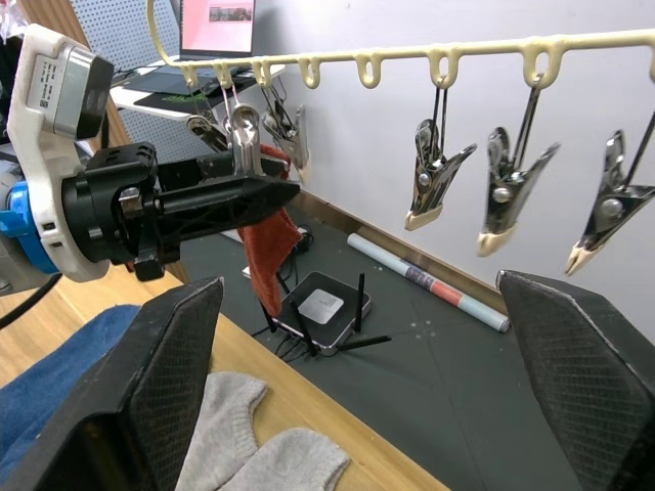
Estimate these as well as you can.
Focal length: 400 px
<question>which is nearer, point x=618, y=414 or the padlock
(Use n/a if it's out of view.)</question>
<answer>n/a</answer>
<question>What depth does the camera see point x=625, y=450 at?</question>
<answer>62 mm</answer>
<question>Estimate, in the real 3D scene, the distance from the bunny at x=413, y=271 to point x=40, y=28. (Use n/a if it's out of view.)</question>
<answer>n/a</answer>
